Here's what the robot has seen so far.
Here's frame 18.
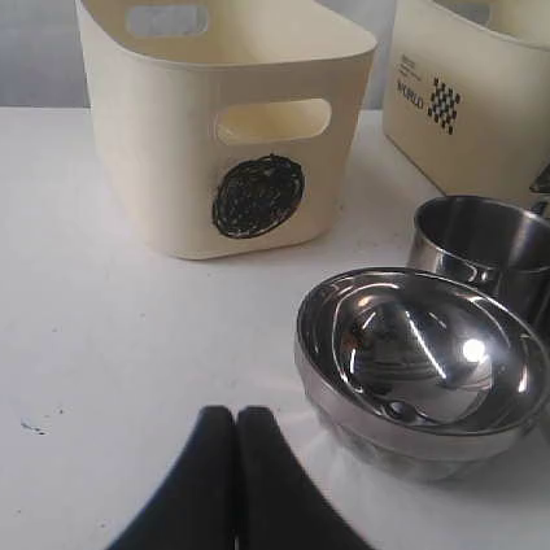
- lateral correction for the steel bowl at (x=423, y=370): right
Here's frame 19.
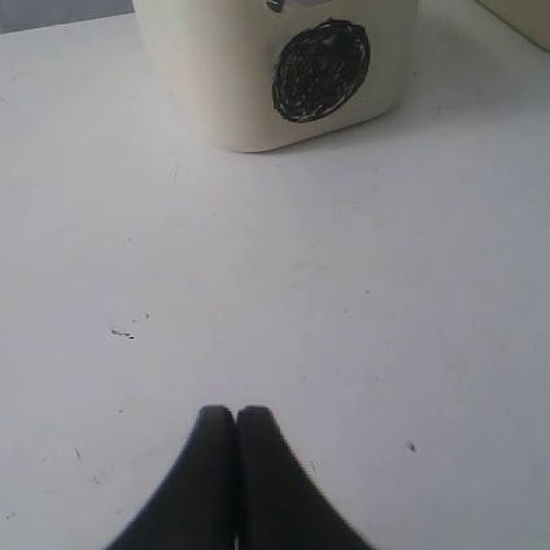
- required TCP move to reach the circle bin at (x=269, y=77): right by 0.023 m, up by 0.053 m, forward by 0.290 m
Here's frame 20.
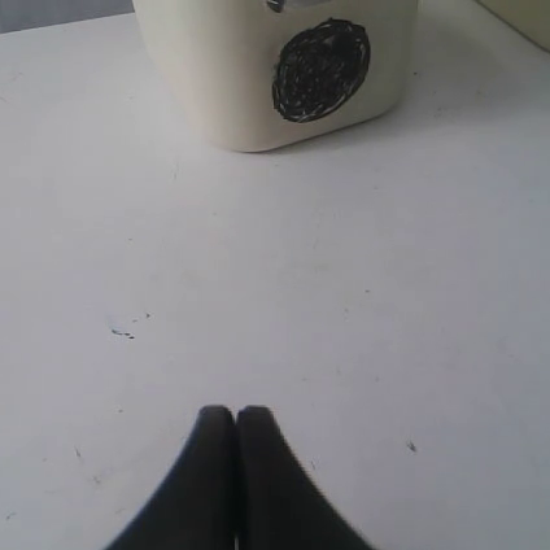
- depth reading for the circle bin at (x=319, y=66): 0.381 m
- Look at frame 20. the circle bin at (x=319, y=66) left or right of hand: right
